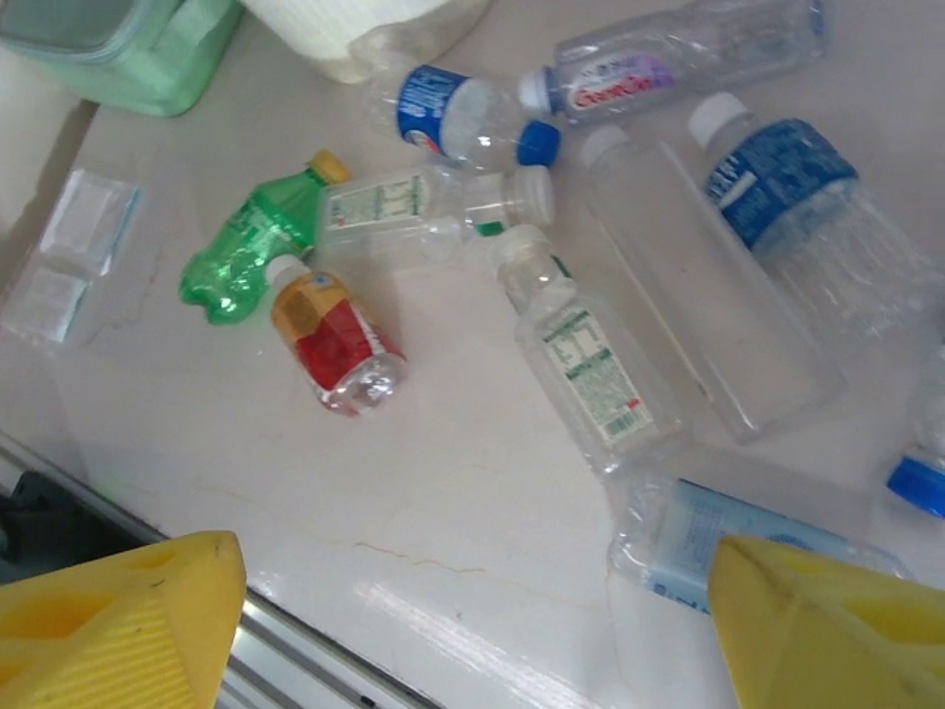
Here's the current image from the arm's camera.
Does the yellow cap at column 327, row 166 lie on the left-hand or right-hand side of the gripper?

Left.

Does the blue cap at column 539, row 141 lie on the left-hand or right-hand side of the gripper?

Right.

Does the blue label at column 786, row 163 lie on the left-hand or right-hand side of the gripper?

Right.

